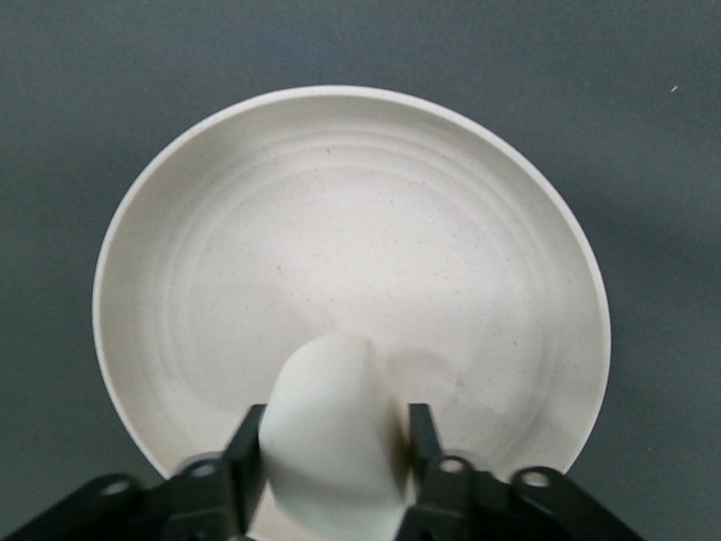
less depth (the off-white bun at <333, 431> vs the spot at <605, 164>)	the off-white bun at <333, 431>
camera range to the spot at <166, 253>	7.5 inches
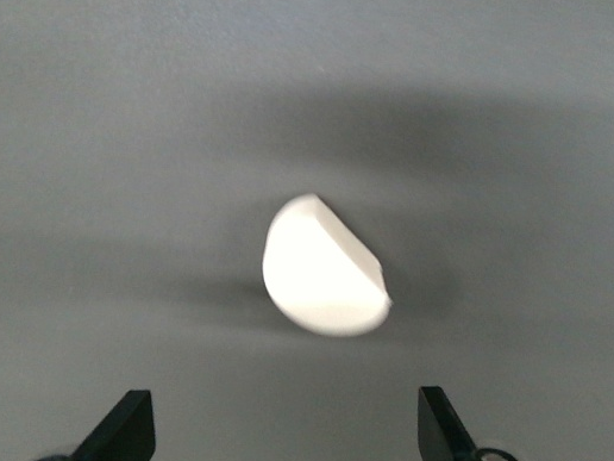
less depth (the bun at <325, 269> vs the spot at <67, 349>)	the bun at <325, 269>
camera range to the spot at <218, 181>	8.7 inches
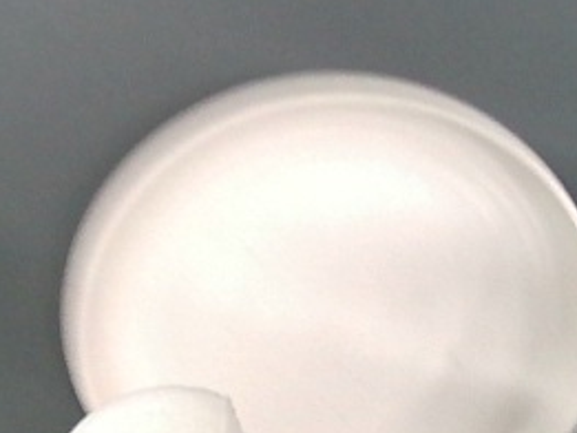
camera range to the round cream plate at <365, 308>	13.4 inches
